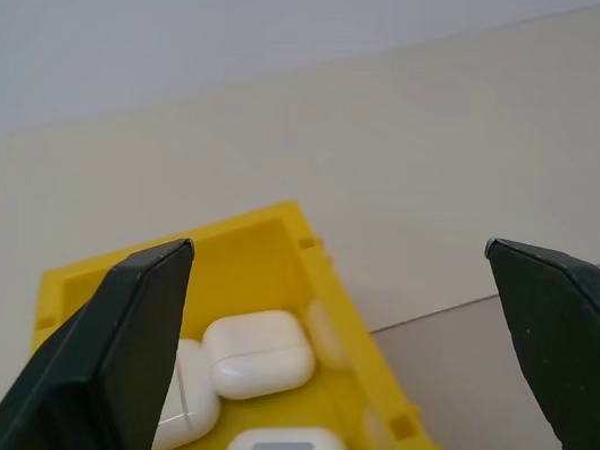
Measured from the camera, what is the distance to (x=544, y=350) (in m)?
0.080

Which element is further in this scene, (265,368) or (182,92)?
(182,92)

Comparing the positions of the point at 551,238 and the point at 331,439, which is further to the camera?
the point at 551,238

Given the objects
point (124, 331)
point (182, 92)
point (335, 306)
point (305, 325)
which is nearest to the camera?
point (124, 331)

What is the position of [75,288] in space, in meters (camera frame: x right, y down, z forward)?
(-0.101, 0.029, 0.199)

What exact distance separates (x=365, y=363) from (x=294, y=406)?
0.259 feet

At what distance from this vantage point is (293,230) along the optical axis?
0.191 metres

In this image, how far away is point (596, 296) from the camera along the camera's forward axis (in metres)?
0.070

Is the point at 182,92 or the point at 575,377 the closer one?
the point at 575,377

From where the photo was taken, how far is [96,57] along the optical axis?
0.465 m

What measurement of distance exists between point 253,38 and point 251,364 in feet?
1.314

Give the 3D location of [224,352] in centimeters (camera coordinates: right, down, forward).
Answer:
(-3.4, 5.8, 20.0)

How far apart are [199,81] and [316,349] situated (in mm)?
391

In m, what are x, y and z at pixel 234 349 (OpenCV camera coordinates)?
(-0.029, 0.056, 0.200)

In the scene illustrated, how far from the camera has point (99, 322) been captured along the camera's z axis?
0.065m

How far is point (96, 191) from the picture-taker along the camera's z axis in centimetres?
38.1

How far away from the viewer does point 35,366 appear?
6.1 cm

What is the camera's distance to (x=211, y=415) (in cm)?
19.4

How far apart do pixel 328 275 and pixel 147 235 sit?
7.62 inches

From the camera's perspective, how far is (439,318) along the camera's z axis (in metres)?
0.234

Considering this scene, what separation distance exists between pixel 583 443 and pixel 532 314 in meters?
0.023

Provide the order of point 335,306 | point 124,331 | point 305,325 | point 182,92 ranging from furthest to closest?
point 182,92 → point 305,325 → point 335,306 → point 124,331
